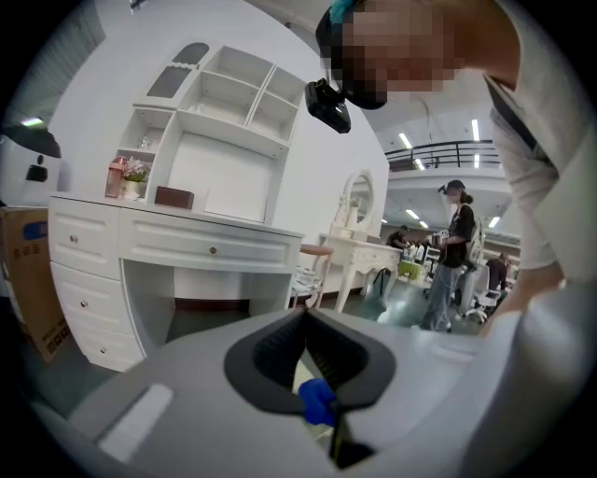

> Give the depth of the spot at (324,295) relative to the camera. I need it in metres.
roughly 1.58 m
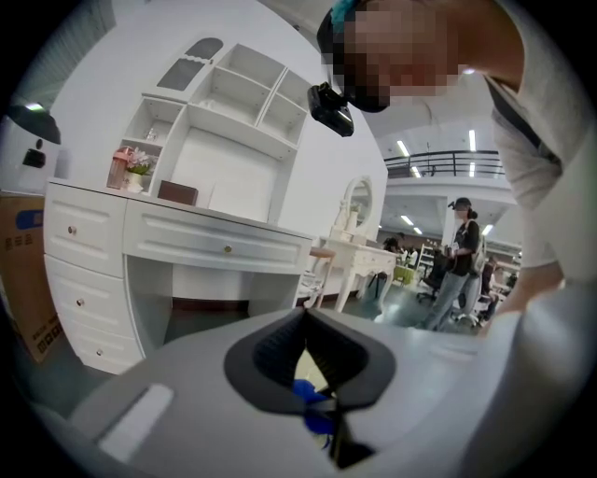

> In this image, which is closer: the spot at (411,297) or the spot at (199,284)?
the spot at (199,284)
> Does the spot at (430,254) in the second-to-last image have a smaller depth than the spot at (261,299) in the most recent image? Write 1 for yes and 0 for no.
0
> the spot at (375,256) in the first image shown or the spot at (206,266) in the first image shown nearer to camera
the spot at (206,266) in the first image shown
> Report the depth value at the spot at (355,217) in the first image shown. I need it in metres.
roughly 1.43 m
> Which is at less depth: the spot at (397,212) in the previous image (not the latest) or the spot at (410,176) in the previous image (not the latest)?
the spot at (410,176) in the previous image (not the latest)
